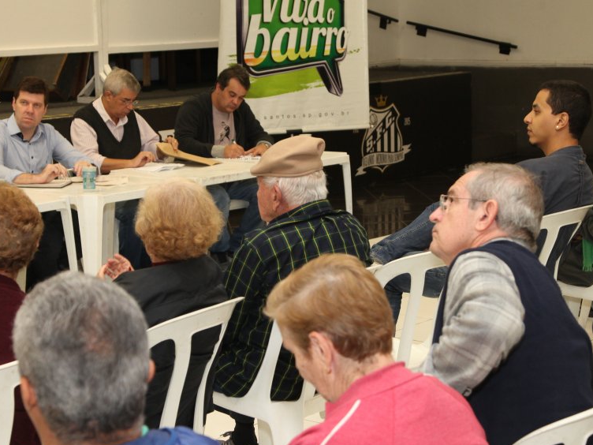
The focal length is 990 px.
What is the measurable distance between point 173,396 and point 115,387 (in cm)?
118

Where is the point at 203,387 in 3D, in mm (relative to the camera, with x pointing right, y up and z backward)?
(-245, -434, -2603)

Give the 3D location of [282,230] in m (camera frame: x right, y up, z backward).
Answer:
(-0.04, -0.02, -2.85)

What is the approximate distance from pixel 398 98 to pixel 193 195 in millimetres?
7144

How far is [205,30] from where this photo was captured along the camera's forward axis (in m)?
8.31

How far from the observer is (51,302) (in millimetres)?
1287

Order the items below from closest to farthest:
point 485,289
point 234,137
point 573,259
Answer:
1. point 485,289
2. point 573,259
3. point 234,137

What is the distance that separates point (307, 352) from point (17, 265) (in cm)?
97

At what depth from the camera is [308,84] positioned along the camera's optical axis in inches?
302

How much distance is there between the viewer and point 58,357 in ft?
4.11

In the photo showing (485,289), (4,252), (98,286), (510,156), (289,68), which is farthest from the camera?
(510,156)

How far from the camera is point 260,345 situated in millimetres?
2834

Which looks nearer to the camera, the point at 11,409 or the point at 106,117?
the point at 11,409

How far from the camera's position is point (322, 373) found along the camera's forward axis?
66.1 inches

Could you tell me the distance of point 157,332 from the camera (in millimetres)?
2262

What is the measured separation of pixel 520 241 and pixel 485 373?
370 mm

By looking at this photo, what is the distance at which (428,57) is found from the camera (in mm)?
11680

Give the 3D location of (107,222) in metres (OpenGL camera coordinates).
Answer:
(-0.87, 0.00, -4.53)

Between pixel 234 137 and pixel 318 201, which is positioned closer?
pixel 318 201

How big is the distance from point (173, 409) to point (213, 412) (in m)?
1.55

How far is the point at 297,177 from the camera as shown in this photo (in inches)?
121

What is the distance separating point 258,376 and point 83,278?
5.14 ft

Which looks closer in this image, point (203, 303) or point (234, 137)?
point (203, 303)
